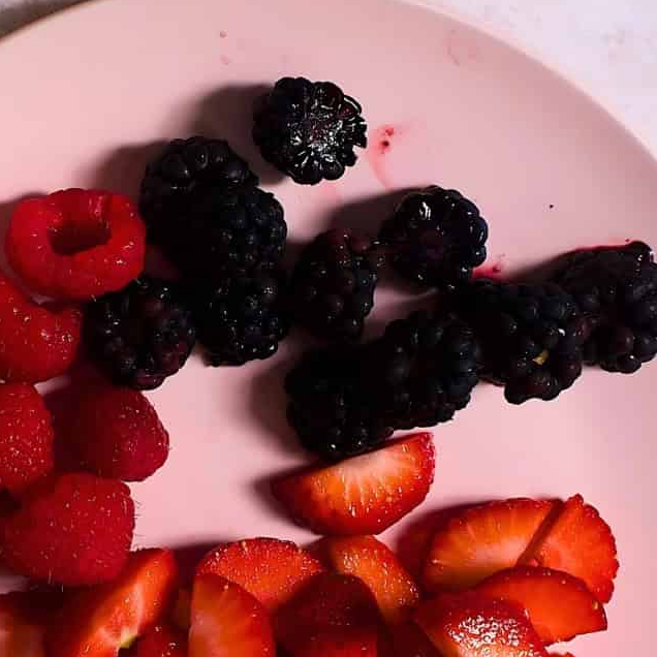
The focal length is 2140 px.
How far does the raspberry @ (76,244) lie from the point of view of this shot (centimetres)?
41.7 centimetres
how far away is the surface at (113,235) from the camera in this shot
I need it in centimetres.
40.8 centimetres
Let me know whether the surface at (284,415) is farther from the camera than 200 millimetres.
Yep
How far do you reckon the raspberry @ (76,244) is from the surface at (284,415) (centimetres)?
5.5 centimetres
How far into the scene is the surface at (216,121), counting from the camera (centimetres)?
42.3 centimetres
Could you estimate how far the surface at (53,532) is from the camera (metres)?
0.406 metres
